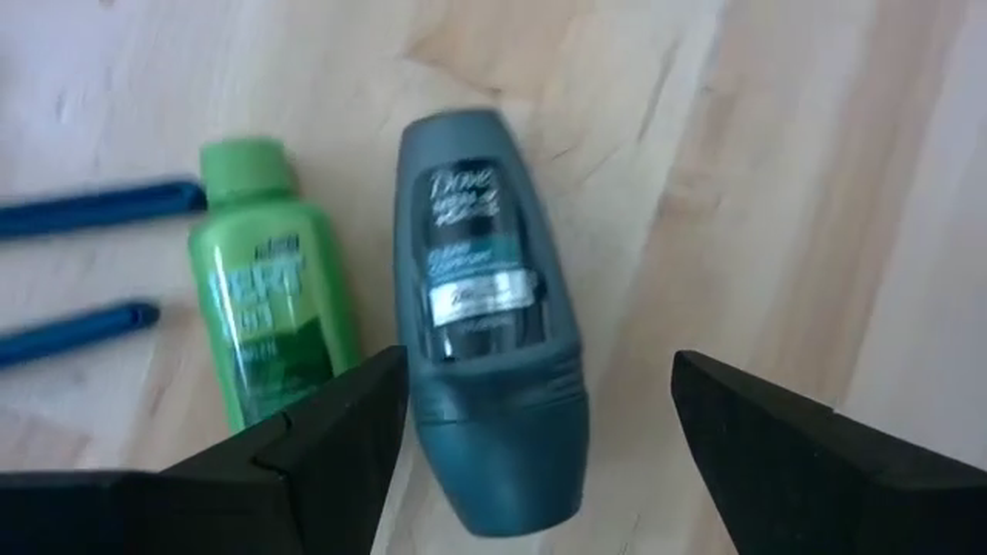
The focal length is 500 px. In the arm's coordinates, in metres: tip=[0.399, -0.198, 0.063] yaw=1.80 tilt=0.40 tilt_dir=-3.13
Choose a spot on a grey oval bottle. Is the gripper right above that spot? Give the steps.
Grey oval bottle: at (491, 309)
Going straight down, the gripper lands at: (539, 366)
Gap right in the image ~ -0.011 m
Gap up in the image ~ 0.013 m
Image right, in the arm's axes = (cos(yaw), sin(yaw)) = (cos(1.80), sin(1.80)) = (-0.227, 0.974)
Image up, in the arm's axes = (-sin(yaw), cos(yaw)) = (-0.974, -0.227)
Move = gap right * image right + gap up * image up = -0.011 * (-0.227, 0.974) + 0.013 * (-0.974, -0.227) = (-0.010, -0.014) m
New position = tip + move = (0.399, -0.198) + (-0.010, -0.014) = (0.389, -0.212) m
Distance to move = sqrt((-0.010)**2 + (-0.014)**2) = 0.017 m
Lined up (within 0.02 m)? 0.017 < 0.02, so yes
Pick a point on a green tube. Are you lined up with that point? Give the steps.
Green tube: at (266, 293)
Going straight down, the gripper lands at: (539, 366)
Gap right in the image ~ -0.068 m
Gap up in the image ~ 0.017 m
Image right, in the arm's axes = (cos(yaw), sin(yaw)) = (cos(1.80), sin(1.80)) = (-0.227, 0.974)
Image up, in the arm's axes = (-sin(yaw), cos(yaw)) = (-0.974, -0.227)
Move = gap right * image right + gap up * image up = -0.068 * (-0.227, 0.974) + 0.017 * (-0.974, -0.227) = (-0.001, -0.070) m
New position = tip + move = (0.399, -0.198) + (-0.001, -0.070) = (0.398, -0.268) m
Distance to move = sqrt((-0.001)**2 + (-0.070)**2) = 0.070 m
Lined up (within 0.02 m)? 0.070 >= 0.02, so no
